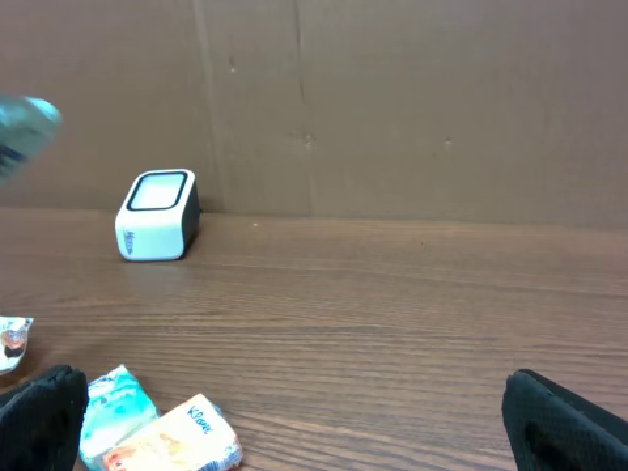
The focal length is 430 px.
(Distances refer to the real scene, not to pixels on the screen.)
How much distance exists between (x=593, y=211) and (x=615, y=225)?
0.04m

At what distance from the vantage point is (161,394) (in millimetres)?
342

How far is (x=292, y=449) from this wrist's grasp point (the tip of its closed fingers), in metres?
0.23

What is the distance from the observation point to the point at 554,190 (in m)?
0.56

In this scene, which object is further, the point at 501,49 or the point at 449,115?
the point at 449,115

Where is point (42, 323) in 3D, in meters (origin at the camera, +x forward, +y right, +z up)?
(0.441, -0.289, -0.094)

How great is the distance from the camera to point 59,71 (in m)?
0.66

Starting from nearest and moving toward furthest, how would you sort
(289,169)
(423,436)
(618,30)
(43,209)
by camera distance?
1. (423,436)
2. (618,30)
3. (289,169)
4. (43,209)

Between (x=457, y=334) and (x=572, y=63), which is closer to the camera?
(x=457, y=334)

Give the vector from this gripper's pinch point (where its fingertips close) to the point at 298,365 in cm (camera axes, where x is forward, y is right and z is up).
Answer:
(27.0, -1.0, -7.7)

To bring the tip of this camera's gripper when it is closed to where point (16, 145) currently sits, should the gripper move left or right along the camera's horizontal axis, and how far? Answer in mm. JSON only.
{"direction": "left", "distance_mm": 161}

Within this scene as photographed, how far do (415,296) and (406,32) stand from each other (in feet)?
1.05

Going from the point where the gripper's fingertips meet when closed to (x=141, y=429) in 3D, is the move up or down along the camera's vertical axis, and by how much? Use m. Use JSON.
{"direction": "down", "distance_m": 0.096}

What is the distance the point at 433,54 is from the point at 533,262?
0.28m

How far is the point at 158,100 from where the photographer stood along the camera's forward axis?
2.099ft

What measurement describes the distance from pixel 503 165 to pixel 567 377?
306 mm

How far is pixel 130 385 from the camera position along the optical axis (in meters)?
0.31

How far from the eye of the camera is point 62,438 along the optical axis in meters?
0.08

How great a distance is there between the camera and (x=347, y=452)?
28.8 cm

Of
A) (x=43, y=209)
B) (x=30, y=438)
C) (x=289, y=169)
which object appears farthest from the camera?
(x=43, y=209)

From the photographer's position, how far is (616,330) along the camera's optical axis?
1.246 feet

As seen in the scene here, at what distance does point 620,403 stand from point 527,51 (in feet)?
1.26

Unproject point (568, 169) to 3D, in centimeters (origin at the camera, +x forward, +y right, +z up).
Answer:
(54.3, 32.2, 8.4)

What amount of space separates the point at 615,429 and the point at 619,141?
22.34 inches

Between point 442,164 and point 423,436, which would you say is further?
point 442,164

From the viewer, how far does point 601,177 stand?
53.7 centimetres

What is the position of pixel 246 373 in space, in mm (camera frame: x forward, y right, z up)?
(359, -57, -117)
